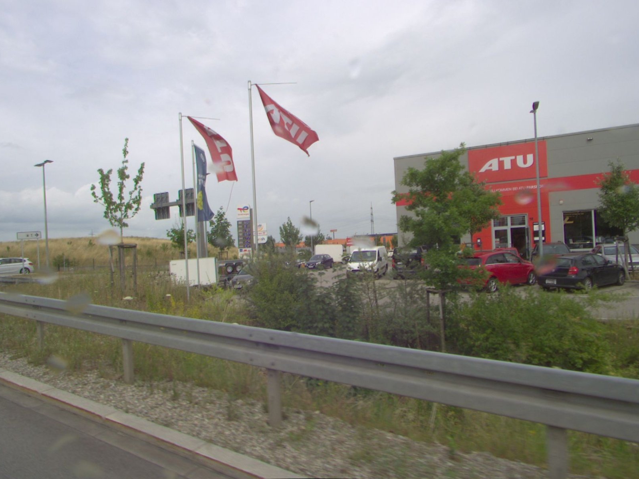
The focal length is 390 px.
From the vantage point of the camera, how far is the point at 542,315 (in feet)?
27.5

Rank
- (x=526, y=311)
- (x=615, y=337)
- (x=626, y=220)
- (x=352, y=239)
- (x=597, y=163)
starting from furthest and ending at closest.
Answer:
(x=352, y=239), (x=597, y=163), (x=626, y=220), (x=615, y=337), (x=526, y=311)

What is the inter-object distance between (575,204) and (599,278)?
55.9ft

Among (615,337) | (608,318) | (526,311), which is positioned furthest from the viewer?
(608,318)

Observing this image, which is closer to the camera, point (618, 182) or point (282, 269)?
point (282, 269)

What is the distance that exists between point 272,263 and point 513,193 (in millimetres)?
25560

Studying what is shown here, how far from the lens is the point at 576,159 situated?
96.6 ft

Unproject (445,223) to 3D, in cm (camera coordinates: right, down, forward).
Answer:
(291, -34, 920)

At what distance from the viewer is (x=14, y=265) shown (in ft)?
109

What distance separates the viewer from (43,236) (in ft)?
89.9

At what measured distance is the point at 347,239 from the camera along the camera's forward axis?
60.7 meters

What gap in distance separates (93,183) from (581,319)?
14.1 m

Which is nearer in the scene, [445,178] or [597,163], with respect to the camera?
[445,178]

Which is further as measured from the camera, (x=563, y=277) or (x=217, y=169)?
(x=217, y=169)

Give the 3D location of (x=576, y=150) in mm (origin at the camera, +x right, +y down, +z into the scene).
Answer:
(18888, -6304, 29454)

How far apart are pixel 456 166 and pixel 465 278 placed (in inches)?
105

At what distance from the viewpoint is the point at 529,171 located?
3056 centimetres

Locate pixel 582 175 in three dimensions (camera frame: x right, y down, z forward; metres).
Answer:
(19.30, -4.52, 29.27)

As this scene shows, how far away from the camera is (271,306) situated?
410 inches

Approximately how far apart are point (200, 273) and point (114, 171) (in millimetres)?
10540

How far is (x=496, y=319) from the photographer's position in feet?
28.5

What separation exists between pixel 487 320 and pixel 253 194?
27.7 feet

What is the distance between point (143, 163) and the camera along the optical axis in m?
12.7
